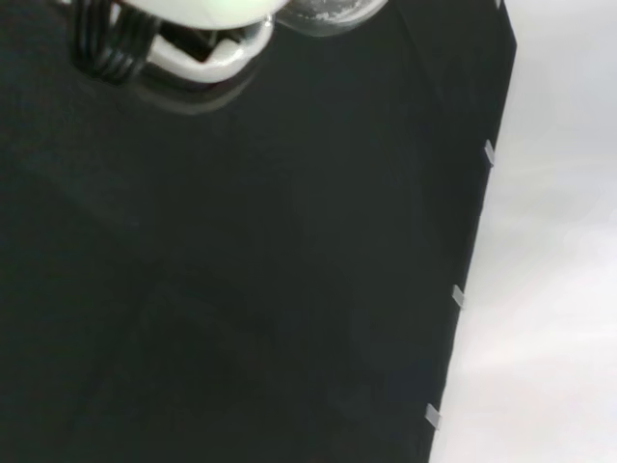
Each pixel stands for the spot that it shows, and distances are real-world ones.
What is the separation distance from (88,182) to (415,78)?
1.524ft

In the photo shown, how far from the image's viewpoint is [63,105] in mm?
323

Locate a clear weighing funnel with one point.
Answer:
[328,11]

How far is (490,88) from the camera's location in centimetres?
92.0

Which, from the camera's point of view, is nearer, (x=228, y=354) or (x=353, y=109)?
(x=228, y=354)

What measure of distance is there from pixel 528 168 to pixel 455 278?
0.22 meters

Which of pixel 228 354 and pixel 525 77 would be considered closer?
pixel 228 354

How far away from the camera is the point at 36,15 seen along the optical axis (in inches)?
12.20

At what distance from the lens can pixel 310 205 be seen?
1.700 ft

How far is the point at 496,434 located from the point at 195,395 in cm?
45.1

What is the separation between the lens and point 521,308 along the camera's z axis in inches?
30.64

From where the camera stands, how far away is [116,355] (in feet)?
1.15

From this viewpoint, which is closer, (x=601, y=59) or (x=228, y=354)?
(x=228, y=354)

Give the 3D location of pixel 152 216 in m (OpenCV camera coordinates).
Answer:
(-0.100, -0.010, 0.374)

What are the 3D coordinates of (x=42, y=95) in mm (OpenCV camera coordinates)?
(-141, -73, 314)

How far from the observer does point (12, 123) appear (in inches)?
11.81

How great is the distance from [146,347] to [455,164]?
0.55 m

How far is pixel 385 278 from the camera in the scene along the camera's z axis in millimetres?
635
